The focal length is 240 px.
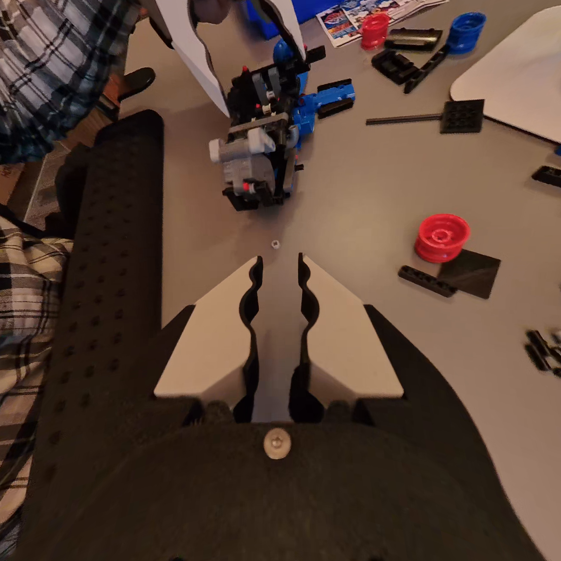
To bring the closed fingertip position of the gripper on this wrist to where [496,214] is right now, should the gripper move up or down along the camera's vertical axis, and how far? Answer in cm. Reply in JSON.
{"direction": "up", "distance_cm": 3.7}

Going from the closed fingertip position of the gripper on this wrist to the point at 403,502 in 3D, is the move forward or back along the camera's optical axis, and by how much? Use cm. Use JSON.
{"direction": "back", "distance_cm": 11.1}

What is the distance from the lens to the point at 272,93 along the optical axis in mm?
212

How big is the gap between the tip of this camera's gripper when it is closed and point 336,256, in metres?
0.070

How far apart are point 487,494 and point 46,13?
1.512 feet

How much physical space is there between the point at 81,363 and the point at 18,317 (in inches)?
2.64

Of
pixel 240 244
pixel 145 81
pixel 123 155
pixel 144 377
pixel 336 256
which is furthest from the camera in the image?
pixel 145 81

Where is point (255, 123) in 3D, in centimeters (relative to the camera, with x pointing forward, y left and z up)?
(18.7, 2.0, 12.5)

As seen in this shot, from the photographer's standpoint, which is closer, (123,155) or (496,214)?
(496,214)

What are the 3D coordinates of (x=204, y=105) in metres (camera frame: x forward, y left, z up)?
(0.337, 0.109, 0.251)

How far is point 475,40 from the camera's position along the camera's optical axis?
0.249 metres

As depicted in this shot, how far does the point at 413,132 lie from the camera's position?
0.765 feet

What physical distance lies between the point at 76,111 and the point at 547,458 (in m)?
0.550

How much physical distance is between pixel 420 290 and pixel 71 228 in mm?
603

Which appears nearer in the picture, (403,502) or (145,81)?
(403,502)

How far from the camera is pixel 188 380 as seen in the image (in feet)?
0.216

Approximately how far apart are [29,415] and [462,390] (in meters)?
0.332

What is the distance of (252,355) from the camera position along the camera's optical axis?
7.3cm

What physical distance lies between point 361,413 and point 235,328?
46mm

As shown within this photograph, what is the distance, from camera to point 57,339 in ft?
0.692

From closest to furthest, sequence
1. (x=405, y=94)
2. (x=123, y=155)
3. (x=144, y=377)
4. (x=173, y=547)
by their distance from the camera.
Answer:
(x=173, y=547) → (x=144, y=377) → (x=405, y=94) → (x=123, y=155)

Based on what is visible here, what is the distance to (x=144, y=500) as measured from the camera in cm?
4.1

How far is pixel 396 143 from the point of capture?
23.3 cm

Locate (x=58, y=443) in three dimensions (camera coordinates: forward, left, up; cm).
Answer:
(17.5, 16.5, -12.1)

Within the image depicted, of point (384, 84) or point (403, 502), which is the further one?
point (384, 84)

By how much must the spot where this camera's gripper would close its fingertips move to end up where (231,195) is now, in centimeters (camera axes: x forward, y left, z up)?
(3.1, 3.9, 5.1)

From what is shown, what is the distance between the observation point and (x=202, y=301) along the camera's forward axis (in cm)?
9.4
